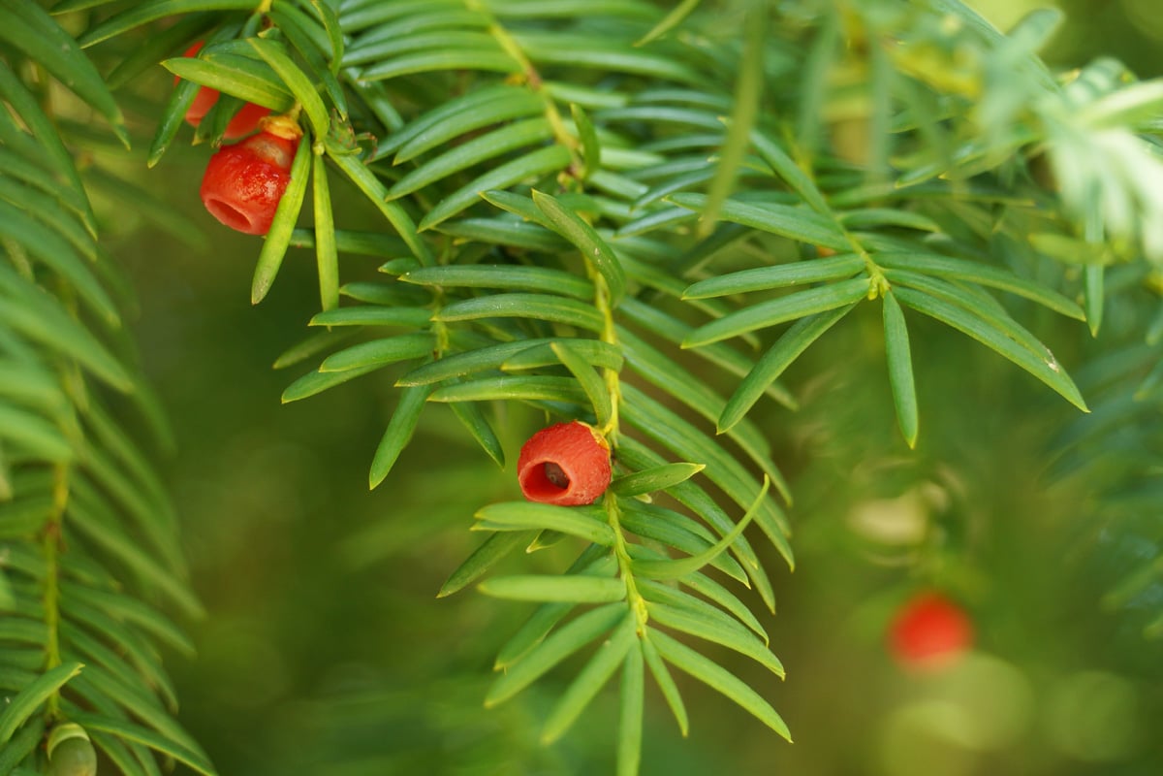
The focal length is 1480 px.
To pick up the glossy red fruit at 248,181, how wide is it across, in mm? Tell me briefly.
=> About 9 mm.
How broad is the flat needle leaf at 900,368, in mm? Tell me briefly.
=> I'd put it at 3 mm.
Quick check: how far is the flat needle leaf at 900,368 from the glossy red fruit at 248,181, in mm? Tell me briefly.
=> Approximately 76 mm.
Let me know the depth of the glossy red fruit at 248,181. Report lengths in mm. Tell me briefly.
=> Close to 168 mm.
